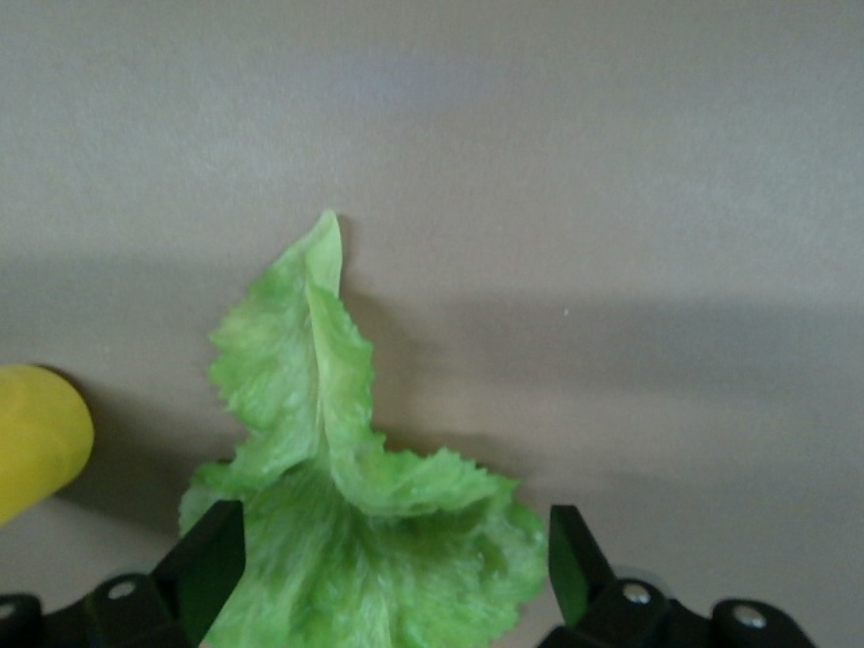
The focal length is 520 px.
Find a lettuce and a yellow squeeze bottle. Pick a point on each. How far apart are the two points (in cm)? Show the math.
Lettuce: at (380, 547), depth ≈ 18.3 cm
Yellow squeeze bottle: at (46, 425), depth ≈ 16.4 cm
Difference in the image plane ≈ 11.3 cm
Depth difference = 18.3 - 16.4 = 1.9 cm
Total distance = √(difference in the image plane² + depth difference²) = √(11.3² + 1.9²) = 11.5 cm
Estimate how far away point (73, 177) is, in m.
0.171
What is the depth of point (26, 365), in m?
0.178
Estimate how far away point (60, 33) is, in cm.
16.4
